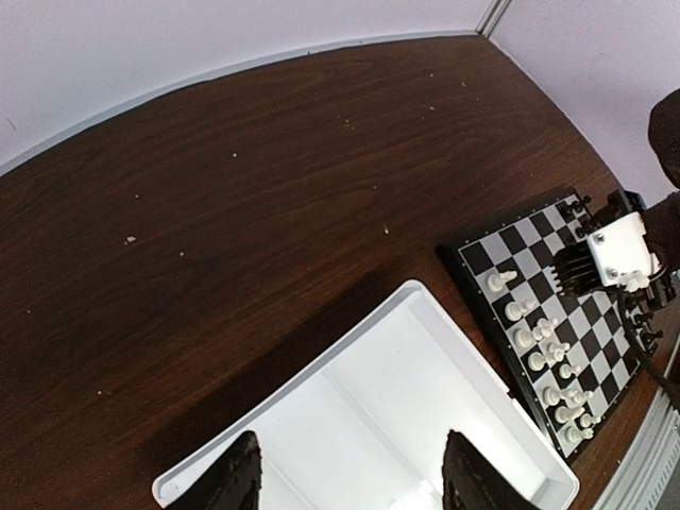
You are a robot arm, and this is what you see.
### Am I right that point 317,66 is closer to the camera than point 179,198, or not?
no

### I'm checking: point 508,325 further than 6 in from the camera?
yes

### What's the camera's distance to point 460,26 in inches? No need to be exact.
24 in

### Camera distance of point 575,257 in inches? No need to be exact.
8 in

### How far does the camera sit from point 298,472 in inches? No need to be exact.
10 in

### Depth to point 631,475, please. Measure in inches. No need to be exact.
12 in

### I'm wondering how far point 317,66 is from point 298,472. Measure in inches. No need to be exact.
19 in

